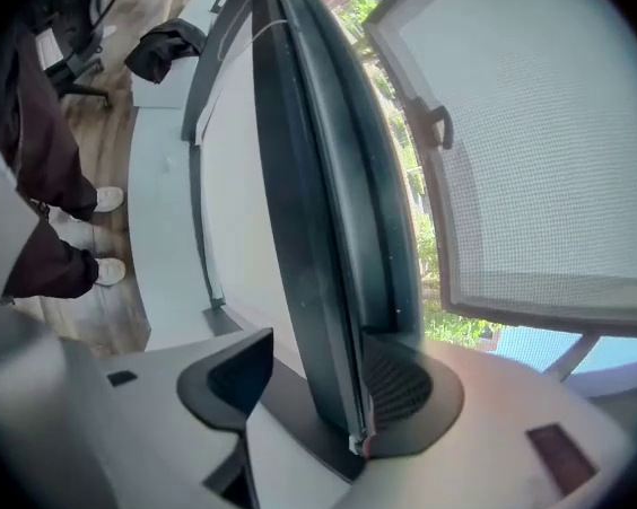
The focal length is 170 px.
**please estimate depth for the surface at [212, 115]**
50.6 centimeters

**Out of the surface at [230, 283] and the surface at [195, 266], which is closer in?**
The surface at [230, 283]

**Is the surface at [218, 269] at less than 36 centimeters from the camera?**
No

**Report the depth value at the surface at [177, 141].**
61.6 centimeters

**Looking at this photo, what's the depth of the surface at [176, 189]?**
64.0 centimeters

